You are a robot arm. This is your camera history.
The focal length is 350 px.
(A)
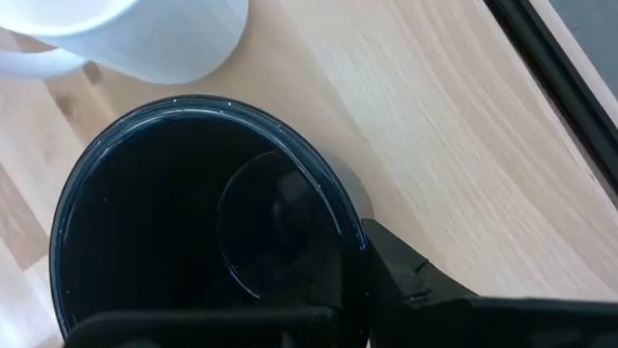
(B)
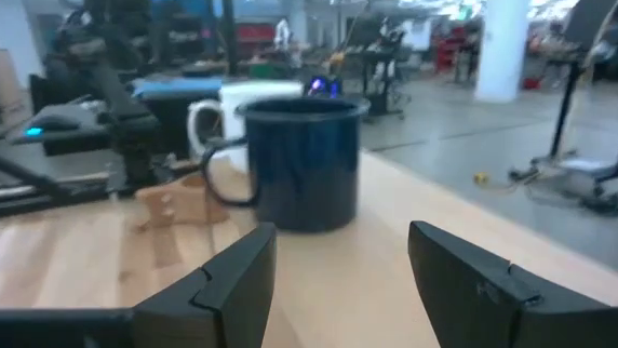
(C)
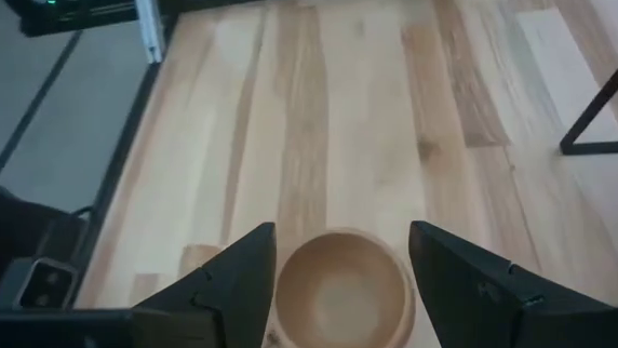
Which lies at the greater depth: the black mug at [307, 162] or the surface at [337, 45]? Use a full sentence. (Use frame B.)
Of the pair the black mug at [307, 162] and the surface at [337, 45], the one farther out is the surface at [337, 45].
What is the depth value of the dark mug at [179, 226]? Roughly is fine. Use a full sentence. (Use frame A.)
The distance between the lens and the dark mug at [179, 226] is 15 cm.
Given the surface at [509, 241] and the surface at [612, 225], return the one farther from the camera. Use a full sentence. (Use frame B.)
Comparing how far the surface at [509, 241] and the surface at [612, 225] are from the camera, the farther is the surface at [612, 225].
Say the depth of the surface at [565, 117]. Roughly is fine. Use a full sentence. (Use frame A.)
The surface at [565, 117] is at a depth of 32 cm.
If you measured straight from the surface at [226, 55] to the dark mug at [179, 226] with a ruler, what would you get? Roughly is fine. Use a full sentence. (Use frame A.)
Going straight from the surface at [226, 55] to the dark mug at [179, 226] covers 9 cm.
